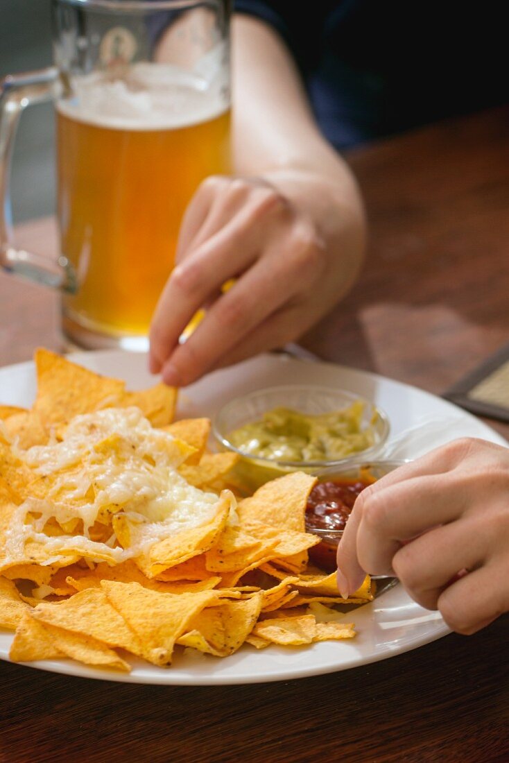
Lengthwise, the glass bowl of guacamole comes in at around 3.0 inches.
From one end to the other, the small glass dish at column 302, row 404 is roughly 3.1 inches.
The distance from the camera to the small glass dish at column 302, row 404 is 28.1 inches.
